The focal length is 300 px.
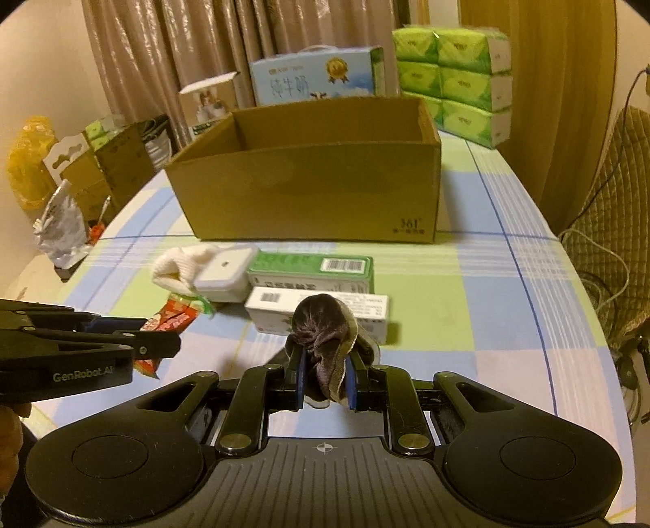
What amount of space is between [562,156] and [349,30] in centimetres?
109.7

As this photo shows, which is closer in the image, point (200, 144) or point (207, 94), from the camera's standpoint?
point (200, 144)

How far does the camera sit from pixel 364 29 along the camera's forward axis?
107.3 centimetres

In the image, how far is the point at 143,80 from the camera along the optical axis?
4.211ft

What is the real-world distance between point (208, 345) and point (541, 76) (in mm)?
901

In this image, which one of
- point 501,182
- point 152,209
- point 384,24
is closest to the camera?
point 501,182

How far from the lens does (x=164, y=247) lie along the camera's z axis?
430mm

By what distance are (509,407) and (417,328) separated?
0.213 meters

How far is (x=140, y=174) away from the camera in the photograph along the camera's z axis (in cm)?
122.2

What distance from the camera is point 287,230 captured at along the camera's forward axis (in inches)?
15.02

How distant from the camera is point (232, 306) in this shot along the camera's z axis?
0.324 meters

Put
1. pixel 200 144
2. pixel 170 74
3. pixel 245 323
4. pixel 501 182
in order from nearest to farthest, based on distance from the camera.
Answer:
pixel 245 323 < pixel 200 144 < pixel 501 182 < pixel 170 74

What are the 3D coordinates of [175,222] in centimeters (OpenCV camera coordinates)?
(-25.8, -10.3, 47.8)

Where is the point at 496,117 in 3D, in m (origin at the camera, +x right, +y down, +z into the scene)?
(0.347, -0.330, 0.475)

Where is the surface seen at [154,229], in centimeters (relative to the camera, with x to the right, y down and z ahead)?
(-29.9, -9.3, 47.5)

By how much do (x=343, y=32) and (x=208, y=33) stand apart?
0.693m

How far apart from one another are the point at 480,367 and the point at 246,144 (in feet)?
1.689

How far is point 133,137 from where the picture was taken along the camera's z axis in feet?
3.734

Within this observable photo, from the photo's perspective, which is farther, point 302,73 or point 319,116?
point 302,73

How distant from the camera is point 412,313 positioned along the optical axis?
0.288 meters

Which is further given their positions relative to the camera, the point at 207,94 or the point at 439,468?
the point at 207,94

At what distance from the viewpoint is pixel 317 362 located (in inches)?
5.09

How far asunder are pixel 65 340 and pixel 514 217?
49.1cm
